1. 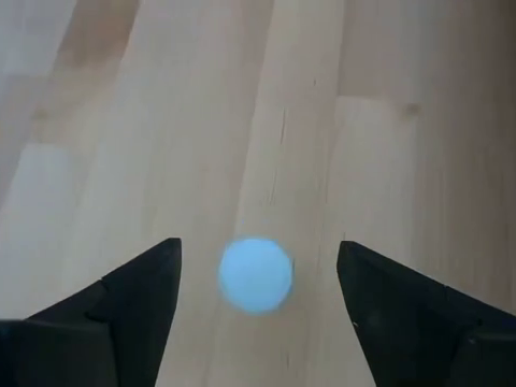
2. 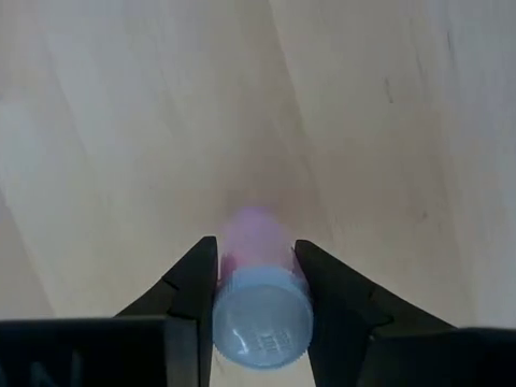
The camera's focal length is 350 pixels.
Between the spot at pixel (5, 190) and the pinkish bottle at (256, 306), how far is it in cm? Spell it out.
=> fourteen centimetres
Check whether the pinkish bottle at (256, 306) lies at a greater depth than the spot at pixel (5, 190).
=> no
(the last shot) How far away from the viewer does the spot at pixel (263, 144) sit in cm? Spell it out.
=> fourteen centimetres
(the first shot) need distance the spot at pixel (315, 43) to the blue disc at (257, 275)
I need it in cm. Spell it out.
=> seventeen centimetres
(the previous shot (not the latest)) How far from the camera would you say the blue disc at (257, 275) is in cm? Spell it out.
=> twelve centimetres
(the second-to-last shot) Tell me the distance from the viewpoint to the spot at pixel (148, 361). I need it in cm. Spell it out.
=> seven centimetres
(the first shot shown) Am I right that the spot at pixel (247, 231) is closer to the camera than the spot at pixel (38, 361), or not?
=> no
